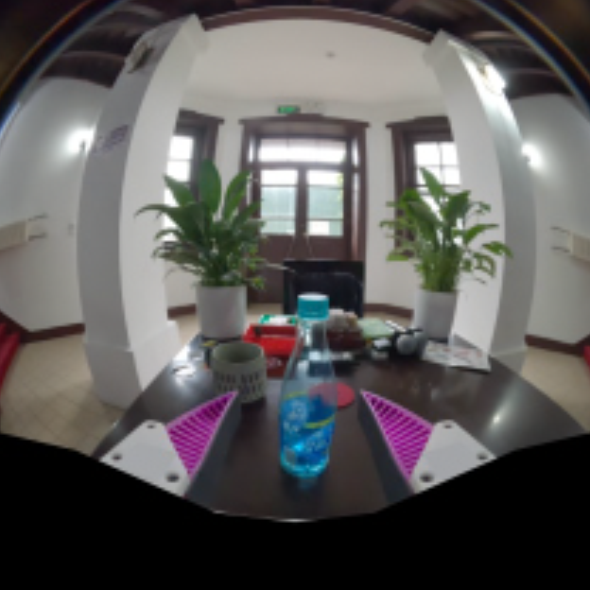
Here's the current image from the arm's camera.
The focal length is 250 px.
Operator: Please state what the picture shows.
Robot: The picture shows a gripper's view of a dark table bearing a bottle, a mug, potted plants and other items in a white-walled room.
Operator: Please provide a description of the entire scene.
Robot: A dark, glossy table holds a plastic bottle with a blue-green cap, a pale patterned mug, two leafy plants in white pots and an assortment of other items. The tips of a gripper with purple ribbed fingers extend over the near part of the table. Behind the table are white pillars, dark-framed windows and a dark-framed door with glass panes.
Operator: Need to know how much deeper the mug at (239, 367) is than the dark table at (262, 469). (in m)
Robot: 0.125 meters
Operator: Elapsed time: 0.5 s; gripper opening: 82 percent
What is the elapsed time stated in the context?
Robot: 0.5 s
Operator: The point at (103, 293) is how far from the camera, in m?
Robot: 1.066 meters
